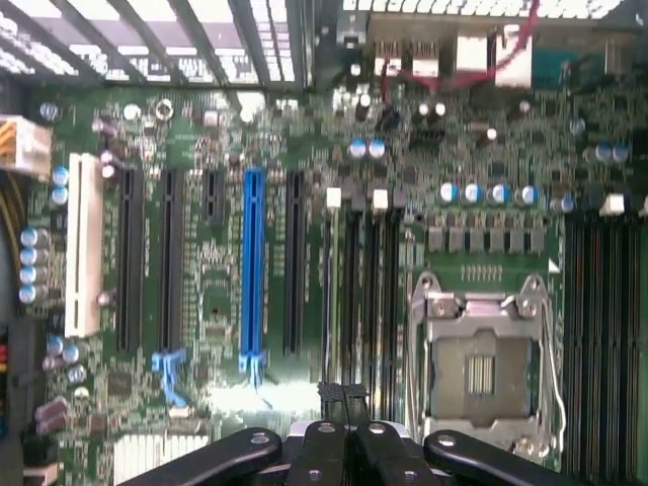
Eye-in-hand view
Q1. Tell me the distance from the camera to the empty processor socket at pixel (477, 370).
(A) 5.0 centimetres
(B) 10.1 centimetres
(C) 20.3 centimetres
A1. C

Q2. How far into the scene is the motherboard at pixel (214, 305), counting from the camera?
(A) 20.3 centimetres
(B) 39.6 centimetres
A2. A

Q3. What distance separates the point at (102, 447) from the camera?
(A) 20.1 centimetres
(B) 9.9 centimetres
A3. A

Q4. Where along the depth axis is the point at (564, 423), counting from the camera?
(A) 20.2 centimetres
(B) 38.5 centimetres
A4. A

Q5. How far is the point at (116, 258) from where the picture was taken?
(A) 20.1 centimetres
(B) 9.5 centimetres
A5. A

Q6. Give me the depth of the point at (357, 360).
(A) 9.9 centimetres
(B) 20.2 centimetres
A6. B

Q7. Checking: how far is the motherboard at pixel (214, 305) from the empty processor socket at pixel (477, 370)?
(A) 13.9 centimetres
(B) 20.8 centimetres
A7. A

